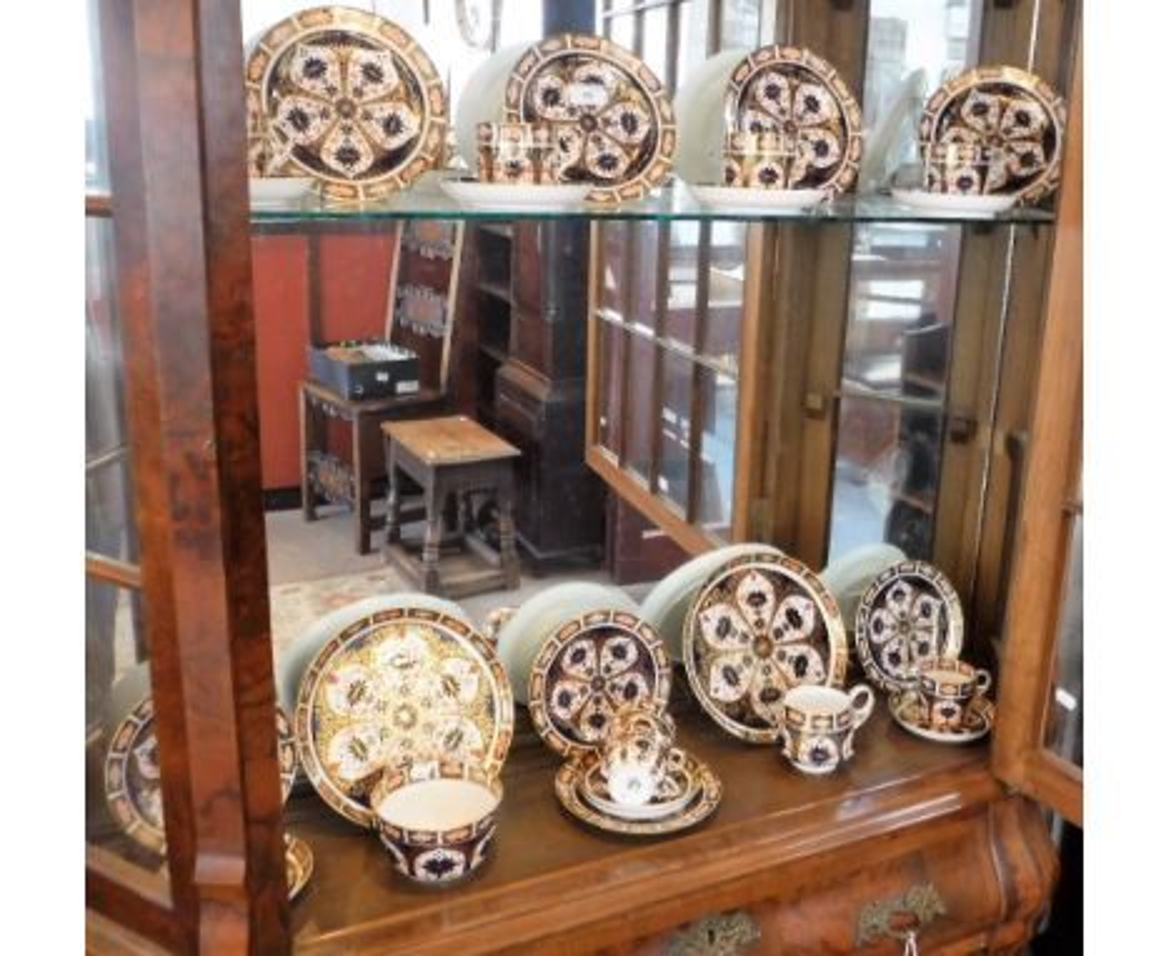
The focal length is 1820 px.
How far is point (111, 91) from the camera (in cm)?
140.4
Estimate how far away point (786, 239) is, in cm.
214.5
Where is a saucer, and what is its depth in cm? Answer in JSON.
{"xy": [639, 827], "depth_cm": 176.5}
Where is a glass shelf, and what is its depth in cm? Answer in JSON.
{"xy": [644, 206], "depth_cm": 179.9}
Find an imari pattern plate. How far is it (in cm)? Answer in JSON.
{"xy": [399, 704], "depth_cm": 181.1}
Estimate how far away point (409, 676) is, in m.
1.817
